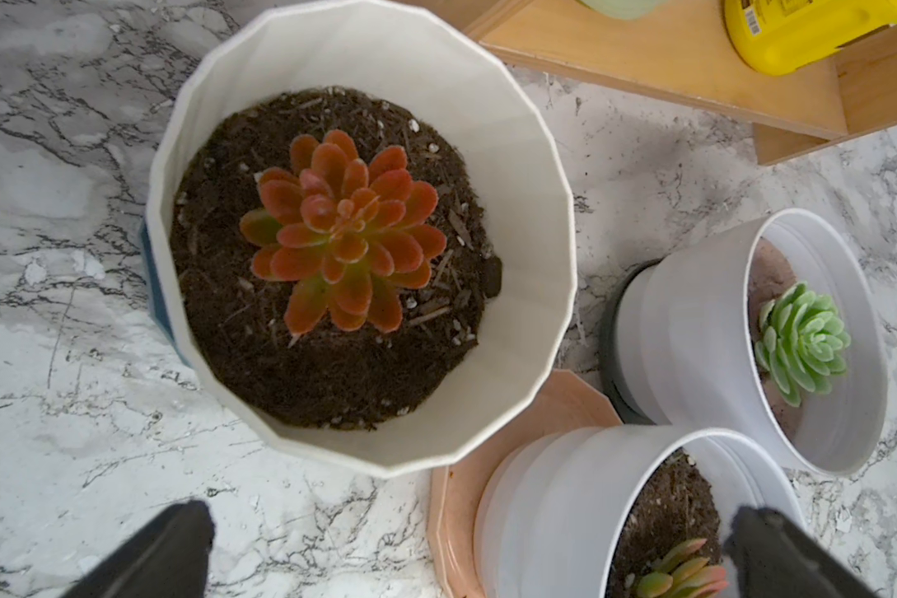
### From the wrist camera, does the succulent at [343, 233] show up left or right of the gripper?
Left

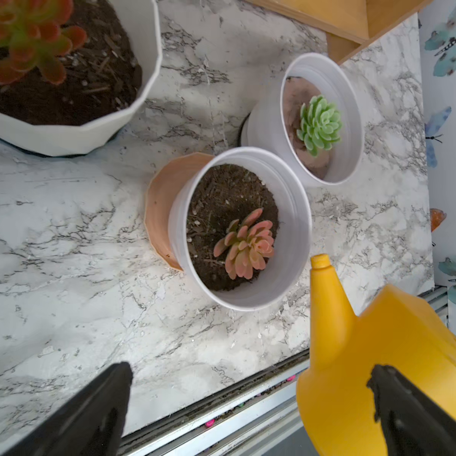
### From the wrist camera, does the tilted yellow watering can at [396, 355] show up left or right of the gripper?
Right

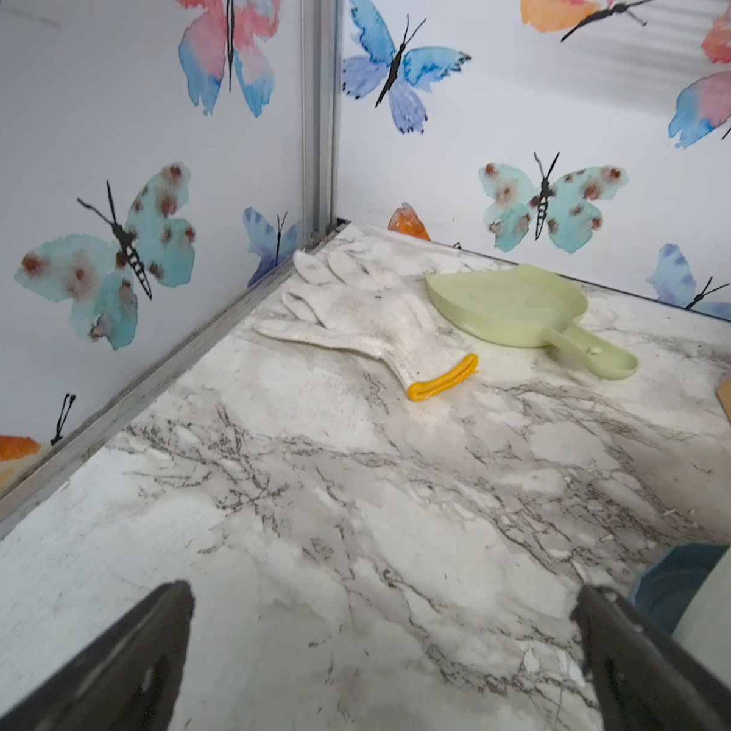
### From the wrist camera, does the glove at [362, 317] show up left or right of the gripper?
Left

